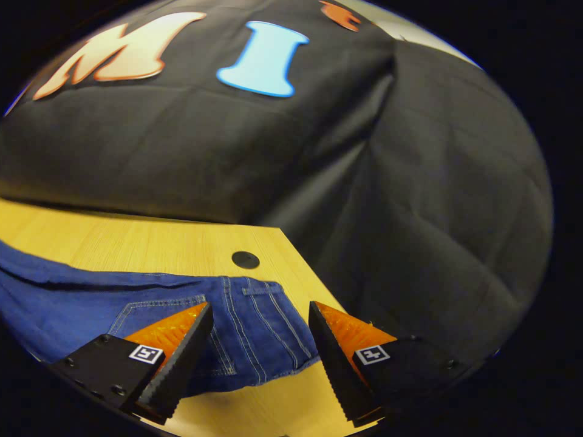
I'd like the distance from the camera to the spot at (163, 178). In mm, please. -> 298 millimetres
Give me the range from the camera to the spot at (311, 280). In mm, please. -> 380 millimetres
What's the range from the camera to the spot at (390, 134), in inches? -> 22.6 inches
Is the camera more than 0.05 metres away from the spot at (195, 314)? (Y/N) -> Y
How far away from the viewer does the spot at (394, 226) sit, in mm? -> 602 millimetres
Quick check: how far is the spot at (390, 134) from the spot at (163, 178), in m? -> 0.709 metres
